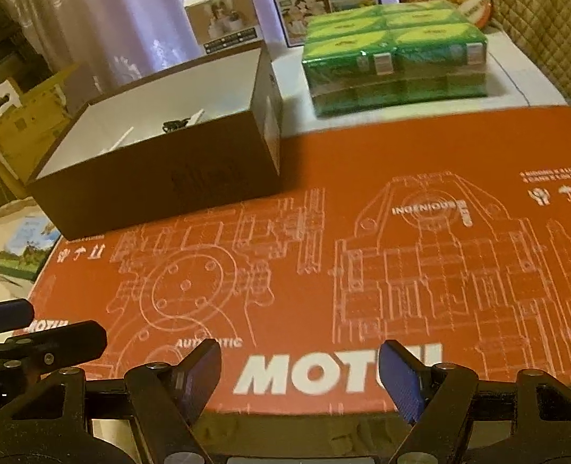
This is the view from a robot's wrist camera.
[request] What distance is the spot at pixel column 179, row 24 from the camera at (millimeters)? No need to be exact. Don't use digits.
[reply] One thousand six hundred thirty-four millimetres.
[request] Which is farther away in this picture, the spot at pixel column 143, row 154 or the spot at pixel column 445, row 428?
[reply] The spot at pixel column 143, row 154.
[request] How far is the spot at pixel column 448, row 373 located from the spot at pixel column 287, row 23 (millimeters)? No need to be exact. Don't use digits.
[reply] Eight hundred sixty-five millimetres.
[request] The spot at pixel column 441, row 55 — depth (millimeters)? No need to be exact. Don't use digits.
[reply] Four hundred seventy-nine millimetres.
